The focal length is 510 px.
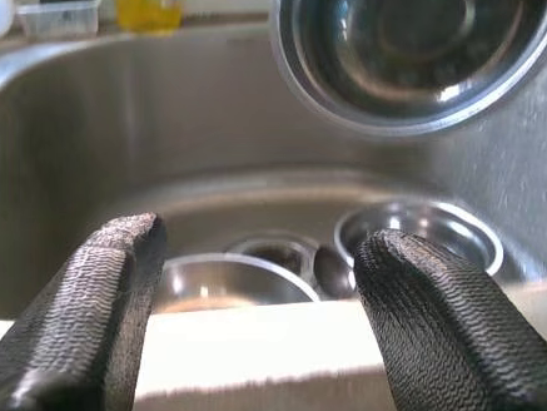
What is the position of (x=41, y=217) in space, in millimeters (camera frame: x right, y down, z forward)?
(-191, 10, 403)

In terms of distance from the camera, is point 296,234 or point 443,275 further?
point 296,234

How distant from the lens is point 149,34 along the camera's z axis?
50.8 centimetres

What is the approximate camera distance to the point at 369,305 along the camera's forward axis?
4.04 inches

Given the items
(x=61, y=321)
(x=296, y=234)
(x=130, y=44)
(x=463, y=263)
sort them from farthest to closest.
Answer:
1. (x=296, y=234)
2. (x=130, y=44)
3. (x=463, y=263)
4. (x=61, y=321)

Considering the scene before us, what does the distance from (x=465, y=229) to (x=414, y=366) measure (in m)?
0.442

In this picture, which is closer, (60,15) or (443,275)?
(443,275)

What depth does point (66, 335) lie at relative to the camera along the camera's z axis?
2.38 inches

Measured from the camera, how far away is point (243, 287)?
1.472ft

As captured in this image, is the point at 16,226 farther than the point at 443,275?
Yes

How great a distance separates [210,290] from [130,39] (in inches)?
10.37

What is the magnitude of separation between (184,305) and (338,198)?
9.27 inches

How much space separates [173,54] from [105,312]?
49.7 centimetres

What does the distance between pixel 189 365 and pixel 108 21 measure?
49.0 centimetres

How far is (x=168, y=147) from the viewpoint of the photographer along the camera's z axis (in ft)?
1.833

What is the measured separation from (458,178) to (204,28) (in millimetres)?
306

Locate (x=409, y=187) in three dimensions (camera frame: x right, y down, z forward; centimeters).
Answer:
(14.8, -2.0, 57.1)

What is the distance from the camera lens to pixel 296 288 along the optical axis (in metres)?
0.426

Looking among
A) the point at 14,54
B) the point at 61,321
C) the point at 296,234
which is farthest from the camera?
the point at 296,234

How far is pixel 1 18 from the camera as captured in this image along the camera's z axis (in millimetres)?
467

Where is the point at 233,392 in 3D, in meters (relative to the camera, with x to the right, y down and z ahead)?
(-0.010, 0.045, 0.123)

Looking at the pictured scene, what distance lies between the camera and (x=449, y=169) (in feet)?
1.759

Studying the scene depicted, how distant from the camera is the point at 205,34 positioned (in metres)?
0.526
